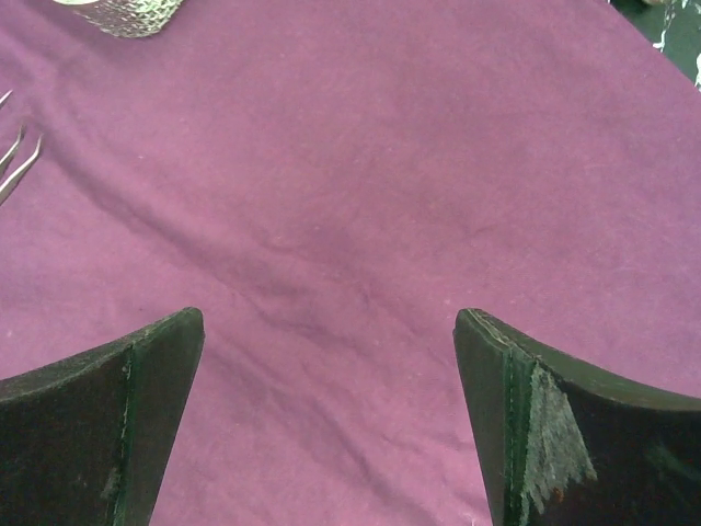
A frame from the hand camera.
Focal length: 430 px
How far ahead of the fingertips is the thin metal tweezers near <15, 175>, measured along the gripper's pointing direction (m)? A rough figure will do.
0.13 m
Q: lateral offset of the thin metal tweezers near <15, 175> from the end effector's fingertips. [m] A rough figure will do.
Left 0.20 m
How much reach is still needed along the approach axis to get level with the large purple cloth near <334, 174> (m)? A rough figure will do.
0.14 m
